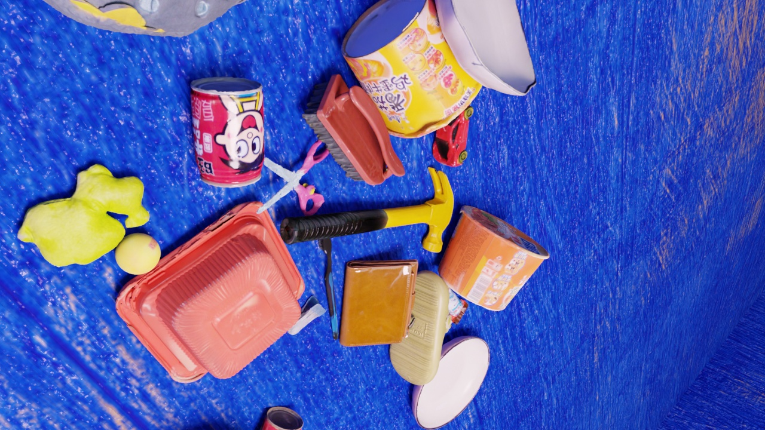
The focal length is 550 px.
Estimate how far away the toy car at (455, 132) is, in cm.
74.7
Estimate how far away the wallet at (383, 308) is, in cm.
78.1
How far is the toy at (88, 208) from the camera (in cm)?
49.3
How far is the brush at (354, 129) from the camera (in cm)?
62.8
